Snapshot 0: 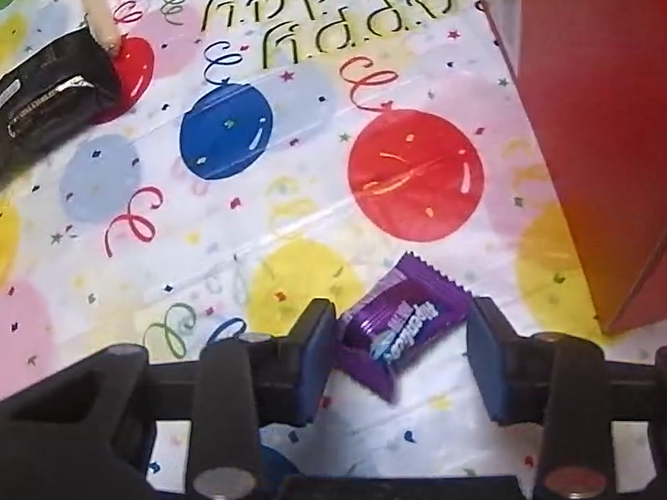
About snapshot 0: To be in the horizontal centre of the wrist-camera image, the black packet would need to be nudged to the right.
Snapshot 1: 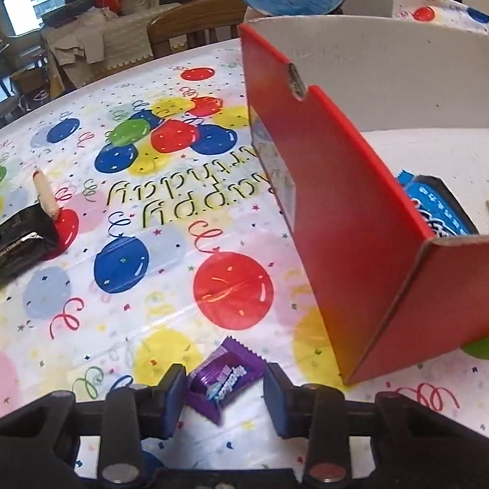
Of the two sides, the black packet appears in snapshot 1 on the left.
